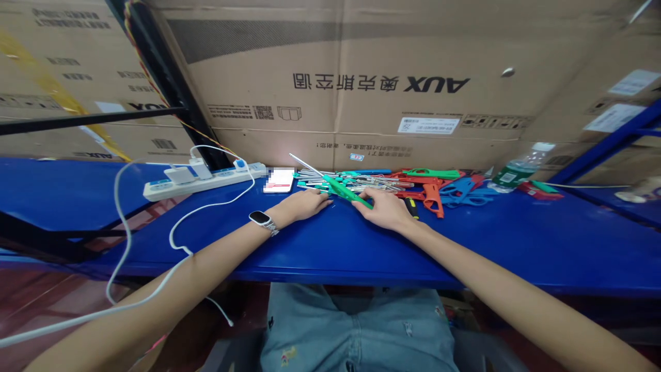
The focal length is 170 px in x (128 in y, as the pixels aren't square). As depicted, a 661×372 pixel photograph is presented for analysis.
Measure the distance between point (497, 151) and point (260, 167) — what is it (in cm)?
71.6

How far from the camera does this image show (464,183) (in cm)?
47.0

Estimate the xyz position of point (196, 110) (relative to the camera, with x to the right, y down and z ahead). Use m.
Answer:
(-0.362, -0.259, 0.430)

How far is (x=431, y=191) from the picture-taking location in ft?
1.445

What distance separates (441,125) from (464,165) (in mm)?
218

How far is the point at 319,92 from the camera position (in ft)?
1.272

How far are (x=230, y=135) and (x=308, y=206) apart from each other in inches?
15.32

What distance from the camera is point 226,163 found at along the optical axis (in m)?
0.558

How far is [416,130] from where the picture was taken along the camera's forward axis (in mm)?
446

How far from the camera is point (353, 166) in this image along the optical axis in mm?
551

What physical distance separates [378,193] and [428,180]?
254 millimetres

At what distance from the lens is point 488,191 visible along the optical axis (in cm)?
49.8

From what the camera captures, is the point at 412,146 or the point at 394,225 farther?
the point at 412,146

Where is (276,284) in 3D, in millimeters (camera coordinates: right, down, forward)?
(-161, 355, 451)

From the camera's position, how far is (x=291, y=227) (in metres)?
0.343

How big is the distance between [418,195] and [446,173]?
14.5 cm

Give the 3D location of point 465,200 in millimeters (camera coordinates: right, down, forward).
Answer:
(325, 48, 418)

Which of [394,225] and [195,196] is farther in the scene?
[195,196]

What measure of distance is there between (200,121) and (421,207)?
65.0 cm

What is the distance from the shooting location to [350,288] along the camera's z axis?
67.2cm
